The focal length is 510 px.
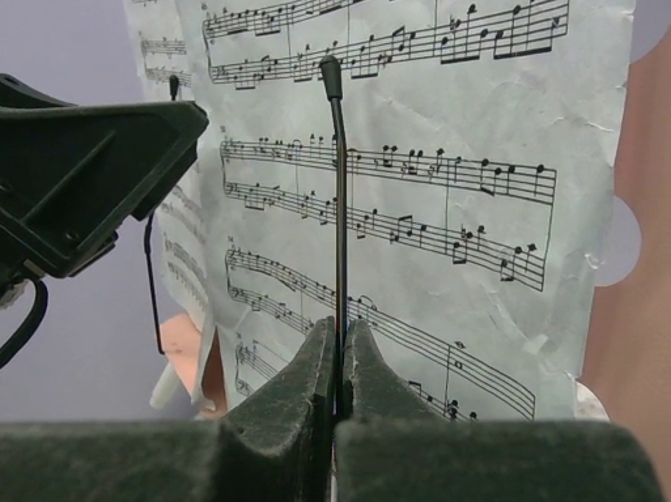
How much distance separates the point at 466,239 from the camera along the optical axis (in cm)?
14.2

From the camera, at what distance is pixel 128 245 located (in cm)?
88.8

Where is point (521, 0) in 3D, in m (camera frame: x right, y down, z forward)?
(0.043, -0.058, 0.117)

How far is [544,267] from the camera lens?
0.403ft

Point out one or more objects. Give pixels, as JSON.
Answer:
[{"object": "thin black page-holder rod", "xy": [338, 195]}]

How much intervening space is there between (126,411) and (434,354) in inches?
34.90

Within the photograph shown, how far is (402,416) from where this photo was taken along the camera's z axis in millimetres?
79

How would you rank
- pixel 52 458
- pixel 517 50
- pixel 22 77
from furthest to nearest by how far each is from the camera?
pixel 22 77, pixel 517 50, pixel 52 458

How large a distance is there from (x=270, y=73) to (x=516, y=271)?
0.471ft

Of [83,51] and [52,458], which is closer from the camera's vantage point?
[52,458]

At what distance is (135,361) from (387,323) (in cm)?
84.5

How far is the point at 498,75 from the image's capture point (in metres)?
0.126

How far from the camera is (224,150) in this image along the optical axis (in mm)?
272

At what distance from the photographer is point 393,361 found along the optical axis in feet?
0.589

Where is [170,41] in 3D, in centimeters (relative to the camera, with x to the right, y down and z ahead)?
(-10.1, -13.0, 32.5)

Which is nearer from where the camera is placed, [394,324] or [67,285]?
[394,324]

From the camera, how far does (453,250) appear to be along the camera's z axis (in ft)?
0.482

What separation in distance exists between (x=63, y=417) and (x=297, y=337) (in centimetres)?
76.3
